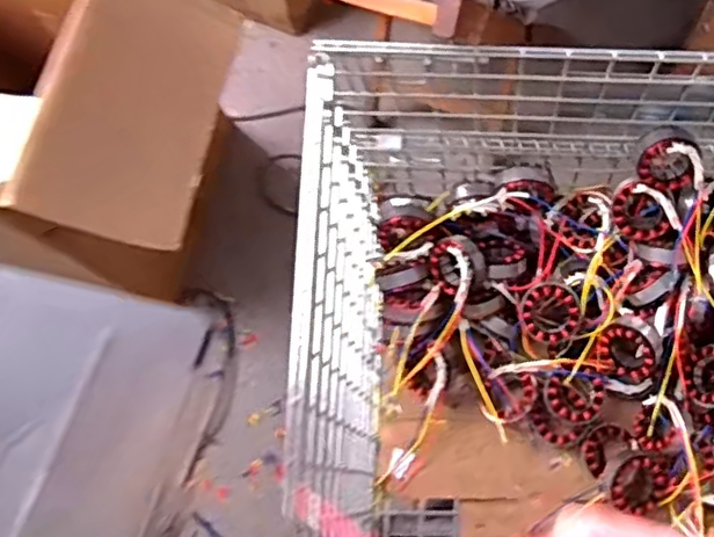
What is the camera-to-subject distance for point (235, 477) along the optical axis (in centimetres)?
128.0

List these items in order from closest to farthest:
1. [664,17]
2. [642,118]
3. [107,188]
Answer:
[642,118]
[107,188]
[664,17]

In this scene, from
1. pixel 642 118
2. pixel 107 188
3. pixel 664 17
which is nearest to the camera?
pixel 642 118

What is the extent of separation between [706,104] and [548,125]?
20.0cm

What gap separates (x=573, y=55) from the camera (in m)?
0.731

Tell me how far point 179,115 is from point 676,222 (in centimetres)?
68.8

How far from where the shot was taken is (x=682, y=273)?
942 millimetres

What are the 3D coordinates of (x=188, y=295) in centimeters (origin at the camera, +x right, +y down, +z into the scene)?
(-26.6, 3.9, 131.7)

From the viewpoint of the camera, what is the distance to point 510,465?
1104mm

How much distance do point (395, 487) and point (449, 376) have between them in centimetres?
17.7

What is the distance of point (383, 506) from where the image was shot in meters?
1.101

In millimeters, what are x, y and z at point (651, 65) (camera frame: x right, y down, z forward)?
(329, -226, 744)

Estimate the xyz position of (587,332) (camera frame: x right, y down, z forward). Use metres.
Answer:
(0.338, 0.093, 1.020)

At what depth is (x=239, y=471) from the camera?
128.1 centimetres

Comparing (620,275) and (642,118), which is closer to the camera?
(642,118)

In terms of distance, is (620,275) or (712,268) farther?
(620,275)

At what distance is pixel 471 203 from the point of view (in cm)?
103.5

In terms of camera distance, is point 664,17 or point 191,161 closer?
point 191,161

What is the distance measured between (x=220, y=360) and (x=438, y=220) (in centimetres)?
47.2

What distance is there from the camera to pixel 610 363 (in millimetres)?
1010

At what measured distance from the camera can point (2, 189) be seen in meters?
0.911

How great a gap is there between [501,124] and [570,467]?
523mm

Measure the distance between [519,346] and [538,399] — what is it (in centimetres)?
8.3
